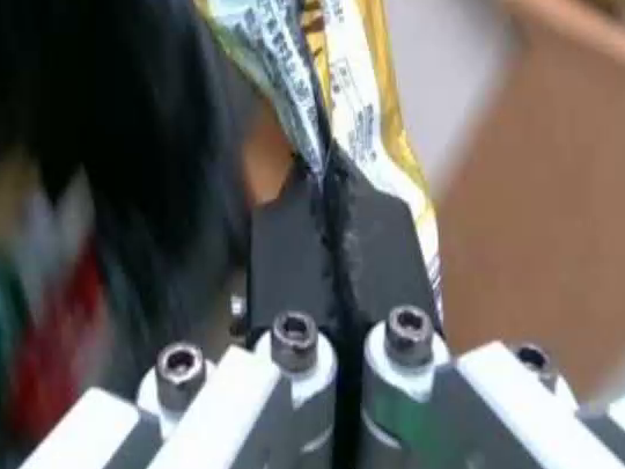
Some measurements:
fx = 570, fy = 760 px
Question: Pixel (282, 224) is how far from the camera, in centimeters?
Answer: 12.2 cm

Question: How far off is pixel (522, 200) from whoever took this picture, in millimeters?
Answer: 471 mm

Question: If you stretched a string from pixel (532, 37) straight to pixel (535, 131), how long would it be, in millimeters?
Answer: 63 mm

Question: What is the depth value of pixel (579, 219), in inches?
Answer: 19.7 in

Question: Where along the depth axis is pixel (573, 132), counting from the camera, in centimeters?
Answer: 44.8 cm

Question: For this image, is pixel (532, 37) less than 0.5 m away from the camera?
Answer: Yes

